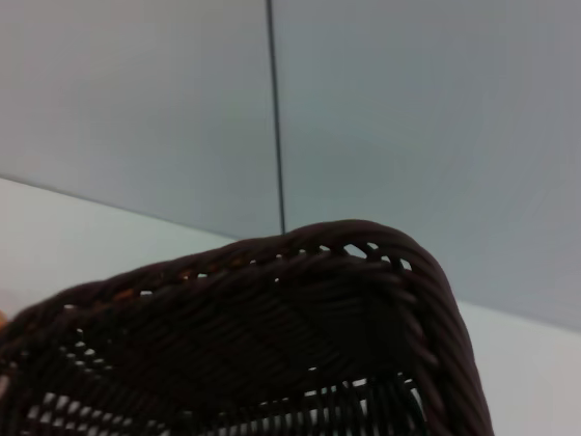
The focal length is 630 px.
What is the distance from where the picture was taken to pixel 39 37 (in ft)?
1.298

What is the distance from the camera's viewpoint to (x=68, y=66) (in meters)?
0.405

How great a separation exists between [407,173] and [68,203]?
11.02 inches

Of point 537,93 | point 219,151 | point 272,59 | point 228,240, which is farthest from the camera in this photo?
point 228,240

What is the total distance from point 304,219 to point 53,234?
7.74 inches

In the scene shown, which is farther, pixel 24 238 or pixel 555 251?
pixel 24 238

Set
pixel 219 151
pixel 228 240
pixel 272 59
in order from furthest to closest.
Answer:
pixel 228 240 → pixel 219 151 → pixel 272 59

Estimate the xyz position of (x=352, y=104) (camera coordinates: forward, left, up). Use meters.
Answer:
(0.350, -0.035, 0.064)

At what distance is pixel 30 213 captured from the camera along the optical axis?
498mm

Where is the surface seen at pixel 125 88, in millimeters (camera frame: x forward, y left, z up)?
(403, 106, 83)

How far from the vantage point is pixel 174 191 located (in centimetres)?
46.0

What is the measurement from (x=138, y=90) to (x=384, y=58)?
16.4 cm

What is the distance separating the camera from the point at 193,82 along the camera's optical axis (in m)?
0.379

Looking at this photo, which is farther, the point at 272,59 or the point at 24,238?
the point at 24,238

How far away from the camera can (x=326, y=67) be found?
0.339 meters

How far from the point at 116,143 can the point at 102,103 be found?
0.035 metres

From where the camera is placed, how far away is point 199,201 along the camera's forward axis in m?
0.459

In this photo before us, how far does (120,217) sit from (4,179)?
4.49 inches

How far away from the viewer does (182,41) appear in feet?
1.180

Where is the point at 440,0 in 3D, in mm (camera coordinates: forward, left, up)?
(291, -69, 101)

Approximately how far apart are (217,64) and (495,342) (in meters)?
0.249

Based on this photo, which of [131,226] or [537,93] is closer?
[537,93]

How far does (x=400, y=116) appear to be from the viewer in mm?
344
